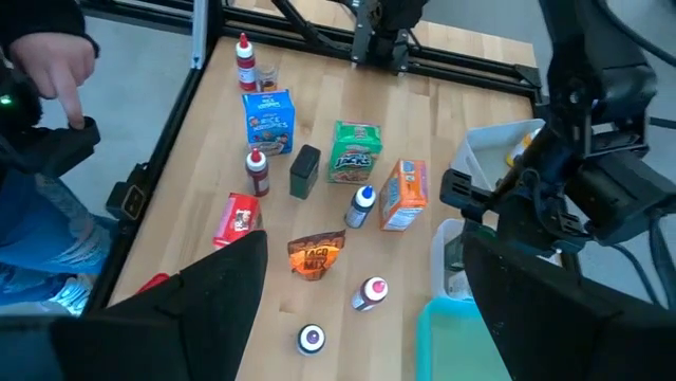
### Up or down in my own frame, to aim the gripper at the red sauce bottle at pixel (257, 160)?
Down

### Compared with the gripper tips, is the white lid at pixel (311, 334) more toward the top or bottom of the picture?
Bottom

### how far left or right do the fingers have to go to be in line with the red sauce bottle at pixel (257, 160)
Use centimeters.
12.8 centimeters to the left

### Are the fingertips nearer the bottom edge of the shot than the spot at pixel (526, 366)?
No

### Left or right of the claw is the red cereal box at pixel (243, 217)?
Left

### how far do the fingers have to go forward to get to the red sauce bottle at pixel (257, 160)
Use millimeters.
Around 390 millimeters

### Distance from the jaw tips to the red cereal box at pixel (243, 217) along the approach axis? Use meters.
Around 0.297 meters

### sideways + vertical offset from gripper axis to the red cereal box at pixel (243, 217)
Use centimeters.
12.9 centimeters to the left, 13.1 centimeters down

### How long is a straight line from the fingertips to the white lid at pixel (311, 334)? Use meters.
Around 0.339 meters

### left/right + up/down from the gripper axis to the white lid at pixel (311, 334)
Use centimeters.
4.2 centimeters to the left, 25.1 centimeters down

